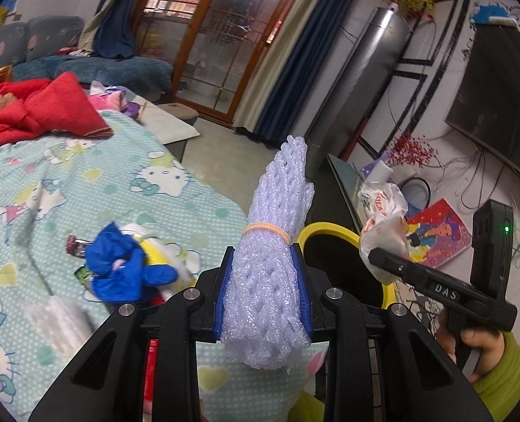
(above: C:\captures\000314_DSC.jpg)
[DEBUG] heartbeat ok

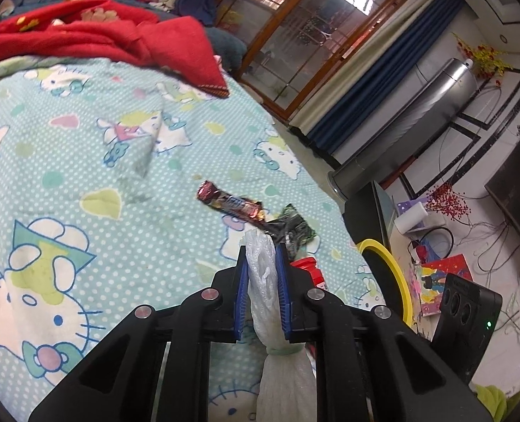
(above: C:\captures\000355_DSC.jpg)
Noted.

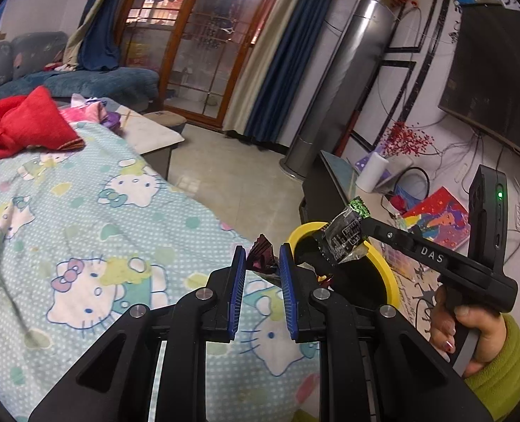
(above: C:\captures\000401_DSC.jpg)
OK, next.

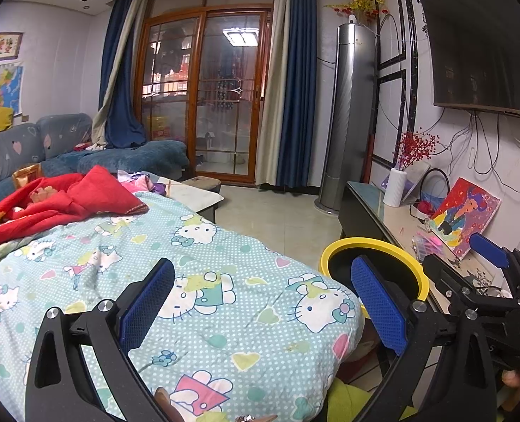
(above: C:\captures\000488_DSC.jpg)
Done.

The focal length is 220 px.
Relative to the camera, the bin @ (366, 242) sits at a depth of 21 inches.
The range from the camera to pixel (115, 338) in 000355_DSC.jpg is 2 inches.
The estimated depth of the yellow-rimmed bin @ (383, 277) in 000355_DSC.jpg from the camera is 21 inches.
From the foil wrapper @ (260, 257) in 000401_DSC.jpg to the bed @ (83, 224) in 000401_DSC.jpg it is 9 inches.
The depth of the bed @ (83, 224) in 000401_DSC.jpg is 8 inches.
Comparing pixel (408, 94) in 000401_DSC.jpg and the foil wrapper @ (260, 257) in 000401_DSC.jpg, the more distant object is pixel (408, 94) in 000401_DSC.jpg.
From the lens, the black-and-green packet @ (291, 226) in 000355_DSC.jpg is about 9 inches away.
